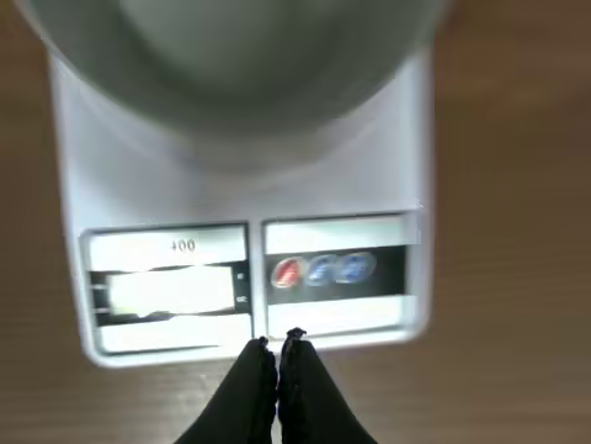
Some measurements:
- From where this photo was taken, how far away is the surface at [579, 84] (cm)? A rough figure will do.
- 21 centimeters
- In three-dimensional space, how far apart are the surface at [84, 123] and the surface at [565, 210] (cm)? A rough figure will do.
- 23 centimeters
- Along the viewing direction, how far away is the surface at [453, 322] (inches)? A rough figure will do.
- 8 inches
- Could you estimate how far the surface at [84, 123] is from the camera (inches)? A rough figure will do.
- 6 inches
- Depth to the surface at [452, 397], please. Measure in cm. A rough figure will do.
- 21 centimeters
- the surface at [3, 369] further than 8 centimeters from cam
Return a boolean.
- true
